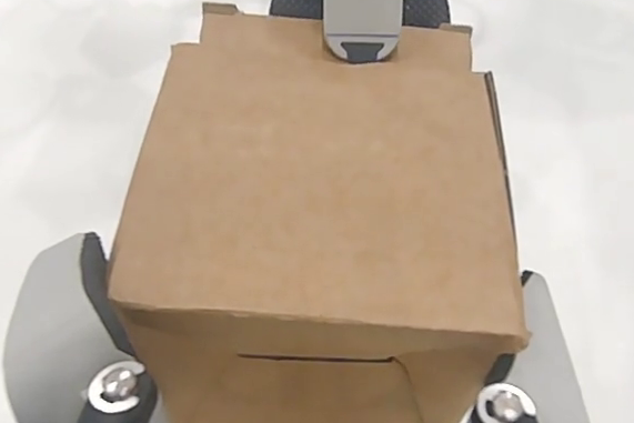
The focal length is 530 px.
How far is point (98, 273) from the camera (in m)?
0.098
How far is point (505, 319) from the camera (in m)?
0.095
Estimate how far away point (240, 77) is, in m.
0.127
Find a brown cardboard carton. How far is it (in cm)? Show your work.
Position in the image: (319, 204)
Endpoints: (121, 215), (517, 244)
Apparent span = sqrt((517 - 121)^2 + (244 - 215)^2) = 397 px
Real span ≈ 7.8 cm
Depth = focal length * real span / apparent span = 530 * 7.8 / 397 = 10.4 cm
